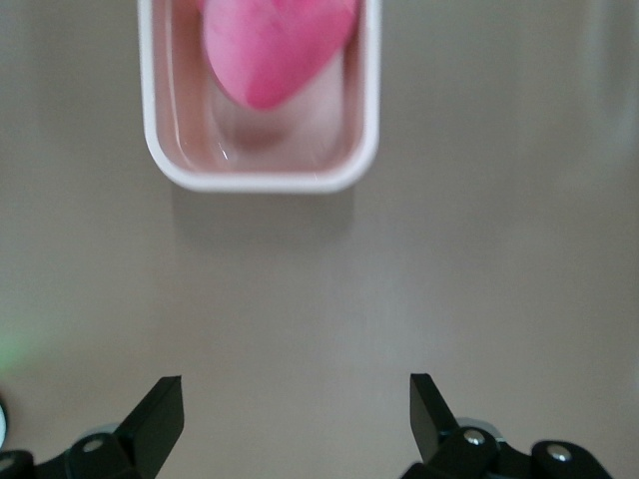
Between the spot at pixel <8, 217> and the box at pixel <260, 182>, which is at greater depth? Return JSON.
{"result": "spot at pixel <8, 217>"}
How far is it from the box at pixel <260, 182> over to the toy at pixel <274, 50> in centimetres? Return JSON.
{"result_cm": 14.5}
What's the depth to the toy at pixel <274, 50> in centimetres? Return JSON.
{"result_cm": 40.8}
Let me know the depth of the spot at pixel <477, 362>. Report lengths in centimetres. Return JSON.
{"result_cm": 54.7}
Let me check the distance from the spot at pixel <315, 90> to the spot at pixel <8, 217>. Report lengths in centimetres. Return JSON.
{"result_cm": 46.8}
